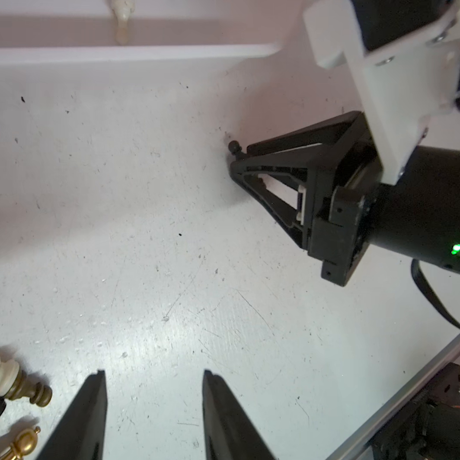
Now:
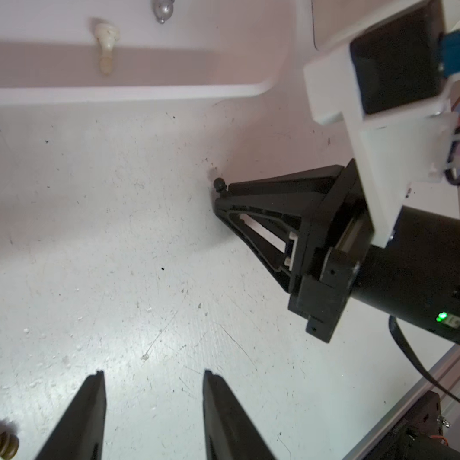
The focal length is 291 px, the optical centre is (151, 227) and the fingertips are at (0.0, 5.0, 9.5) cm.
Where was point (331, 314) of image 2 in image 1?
[343, 255]
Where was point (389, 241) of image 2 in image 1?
[400, 177]
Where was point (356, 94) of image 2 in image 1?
[356, 32]
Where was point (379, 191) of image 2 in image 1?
[385, 127]
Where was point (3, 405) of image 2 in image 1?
[36, 359]
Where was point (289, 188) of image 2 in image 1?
[303, 140]
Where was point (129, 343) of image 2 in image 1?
[150, 305]
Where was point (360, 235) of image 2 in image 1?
[368, 175]
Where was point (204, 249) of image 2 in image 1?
[219, 216]
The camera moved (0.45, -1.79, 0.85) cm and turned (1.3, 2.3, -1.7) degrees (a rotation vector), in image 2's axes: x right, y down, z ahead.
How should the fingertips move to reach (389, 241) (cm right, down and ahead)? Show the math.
Match in image 1: (400, 177)
Lens distortion: small, but non-square pixels can throw off triangulation
Depth ≈ 15.3 cm
Right of the camera = (x − centre x) × depth ÷ focal length = (389 − 151) × 15.3 ÷ 291 = 12.5 cm
Down from the camera = (y − centre y) × depth ÷ focal length = (241 − 227) × 15.3 ÷ 291 = 0.7 cm
From the fingertips = (right, down, depth) − fingertips = (12.5, 0.7, 15.3) − (0.0, 5.0, 9.5) = (12.5, -4.3, 5.8) cm
Between the fingers? no
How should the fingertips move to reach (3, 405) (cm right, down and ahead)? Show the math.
Match in image 1: (36, 359)
Lens distortion: small
Without the rotation = (36, 359) rotated by (-1.3, -2.3, 1.7) degrees = (17, 366)
Shift in y = 366 − 405 = -39 px
Pixels from centre = 366 − 227 = 139 px
Depth = (focal length × move down − pixels from centre × move ahead) ÷ shift = (291 × (-1.79) − 139 × 0.85) ÷ (-39) = (-520.89 − 118.15) ÷ (-39) = -639.04 ÷ (-39) = 16.4 cm
Right of the camera ≈ -8.4 cm
Down from the camera ≈ 9.5 cm
From the fingertips = (right, down, depth) − fingertips = (-8.4, 9.5, 16.4) − (0.0, 5.0, 9.5) = (-8.4, 4.5, 6.9) cm
Between the fingers? no
